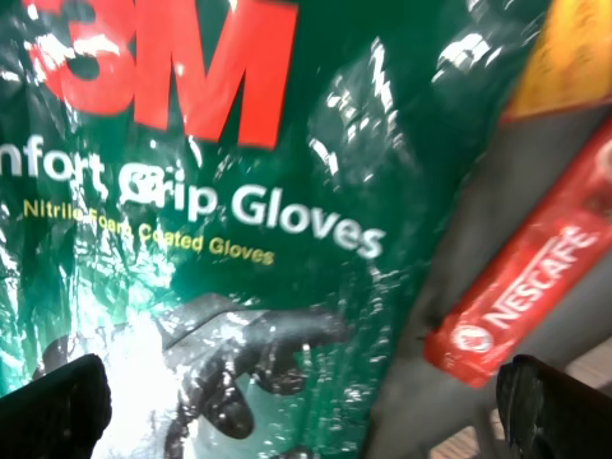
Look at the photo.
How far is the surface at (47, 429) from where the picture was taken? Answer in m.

0.074 m

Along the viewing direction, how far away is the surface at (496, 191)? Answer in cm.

14.5 cm

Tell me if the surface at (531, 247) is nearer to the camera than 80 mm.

No

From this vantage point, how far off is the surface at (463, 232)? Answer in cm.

15.4 cm

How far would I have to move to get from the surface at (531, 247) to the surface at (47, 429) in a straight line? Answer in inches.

5.8 in

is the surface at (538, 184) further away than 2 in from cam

Yes

